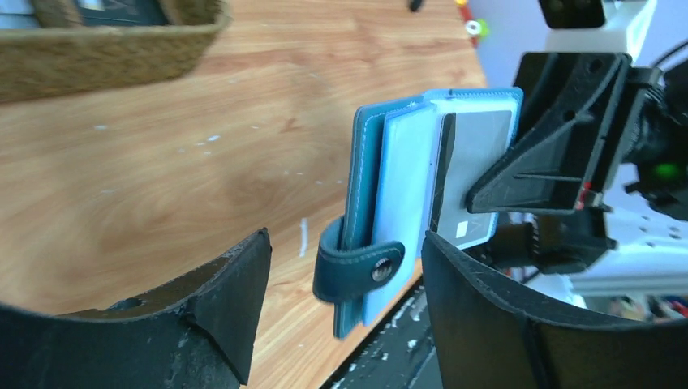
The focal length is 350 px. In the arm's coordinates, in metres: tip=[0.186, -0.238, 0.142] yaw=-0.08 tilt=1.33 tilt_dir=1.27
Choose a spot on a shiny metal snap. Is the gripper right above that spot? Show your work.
Shiny metal snap: at (383, 267)
Spot straight below the gripper: (347, 238)
Offset right in the image ≈ 0.001 m
Offset up in the image ≈ -0.014 m
Image right, in the arm's axes = (cos(yaw), sin(yaw)) = (cos(-0.08), sin(-0.08)) = (0.997, -0.080)
Image up, in the arm's axes = (-sin(yaw), cos(yaw)) = (0.080, 0.997)
Move = offset right × image right + offset up × image up = 0.001 × (0.997, -0.080) + (-0.014) × (0.080, 0.997) = (0.000, -0.014) m
Goal = tip + move = (0.186, -0.238) + (0.000, -0.014) = (0.186, -0.252) m
Distance to move = √(0.000² + (-0.014)²) = 0.014 m
Lined up (within 0.02 m)? 0.014 < 0.02, so yes
